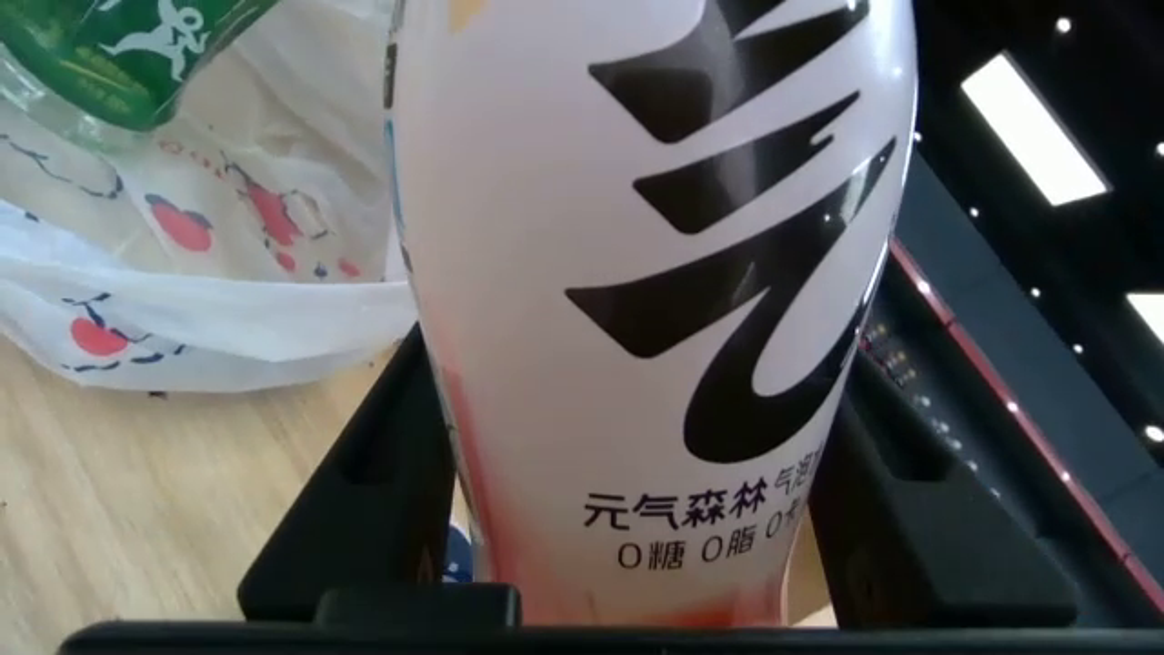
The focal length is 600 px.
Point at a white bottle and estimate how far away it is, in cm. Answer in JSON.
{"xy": [653, 273], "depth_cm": 5.8}
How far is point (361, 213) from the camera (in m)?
0.419
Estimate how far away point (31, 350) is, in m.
0.178
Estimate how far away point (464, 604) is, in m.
0.060
